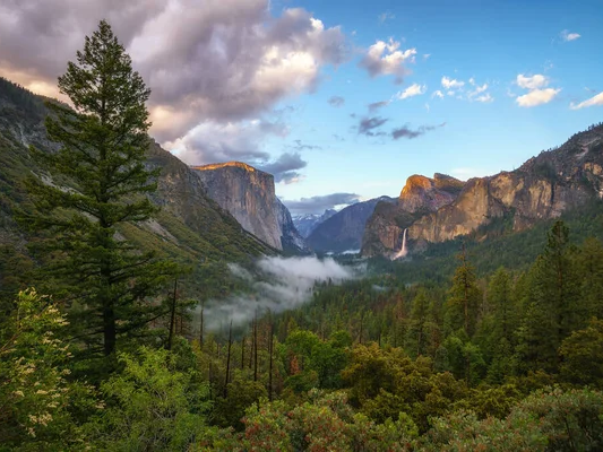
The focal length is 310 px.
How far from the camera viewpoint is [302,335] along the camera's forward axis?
43277 millimetres

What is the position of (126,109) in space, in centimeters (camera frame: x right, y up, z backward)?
(-740, 494, -1332)

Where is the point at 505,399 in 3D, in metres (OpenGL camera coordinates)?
(10.88, -9.28, -16.68)

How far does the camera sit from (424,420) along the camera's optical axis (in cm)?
1787

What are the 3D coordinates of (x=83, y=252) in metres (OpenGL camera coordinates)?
(-8.03, -0.98, -11.62)

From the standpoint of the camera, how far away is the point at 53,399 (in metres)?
7.25

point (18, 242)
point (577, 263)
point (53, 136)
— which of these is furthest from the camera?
point (18, 242)

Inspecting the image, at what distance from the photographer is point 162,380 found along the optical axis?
11.7 metres

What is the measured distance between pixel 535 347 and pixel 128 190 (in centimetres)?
3401

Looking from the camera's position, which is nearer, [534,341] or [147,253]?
[147,253]

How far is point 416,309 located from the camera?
5064cm

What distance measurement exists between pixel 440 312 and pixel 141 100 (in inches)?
2551

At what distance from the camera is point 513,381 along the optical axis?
71.6 ft

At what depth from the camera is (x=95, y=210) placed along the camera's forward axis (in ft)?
41.5

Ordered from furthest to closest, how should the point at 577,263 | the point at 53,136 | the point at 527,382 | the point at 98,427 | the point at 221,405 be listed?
1. the point at 577,263
2. the point at 221,405
3. the point at 527,382
4. the point at 53,136
5. the point at 98,427

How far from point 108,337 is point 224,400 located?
59.4 ft

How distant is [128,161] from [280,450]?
37.7 feet

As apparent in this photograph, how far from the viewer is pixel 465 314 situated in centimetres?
3828

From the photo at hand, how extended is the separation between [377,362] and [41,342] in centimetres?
2101

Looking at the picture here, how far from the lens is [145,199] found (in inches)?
508

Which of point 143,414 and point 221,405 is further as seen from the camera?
point 221,405

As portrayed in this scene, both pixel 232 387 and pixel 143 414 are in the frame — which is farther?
pixel 232 387

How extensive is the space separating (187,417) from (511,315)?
3667 cm
